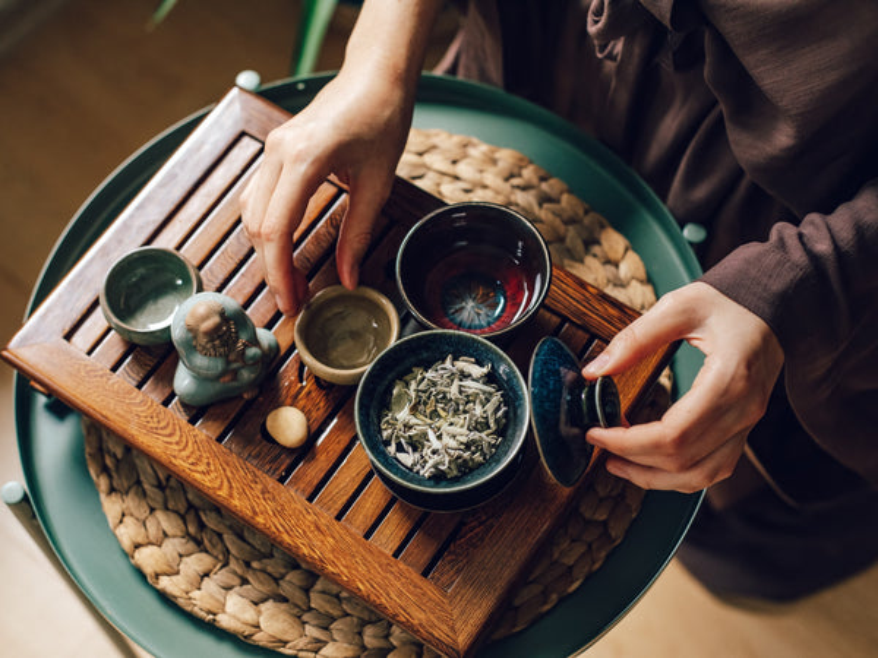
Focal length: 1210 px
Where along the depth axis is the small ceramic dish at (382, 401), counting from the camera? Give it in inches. 26.5
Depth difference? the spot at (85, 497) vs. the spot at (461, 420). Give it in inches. 4.1
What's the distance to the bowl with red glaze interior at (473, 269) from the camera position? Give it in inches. 28.9
